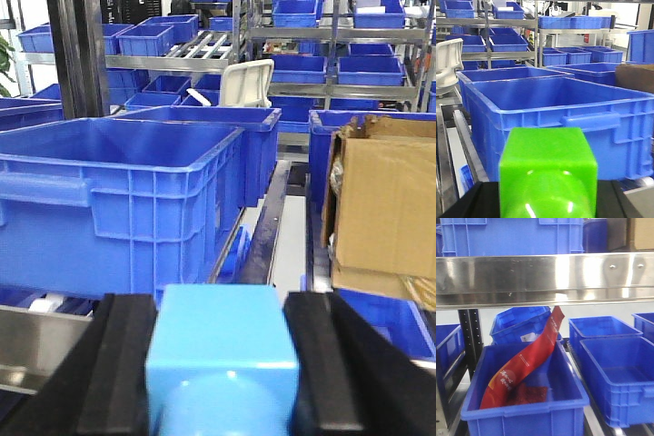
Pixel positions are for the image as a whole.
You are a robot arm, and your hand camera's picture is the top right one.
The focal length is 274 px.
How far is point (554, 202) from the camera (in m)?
0.080
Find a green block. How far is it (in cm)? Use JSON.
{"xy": [548, 167], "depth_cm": 9.0}
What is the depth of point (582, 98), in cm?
84.7
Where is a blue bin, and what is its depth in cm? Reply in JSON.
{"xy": [614, 139], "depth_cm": 54.1}
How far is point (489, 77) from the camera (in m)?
1.057
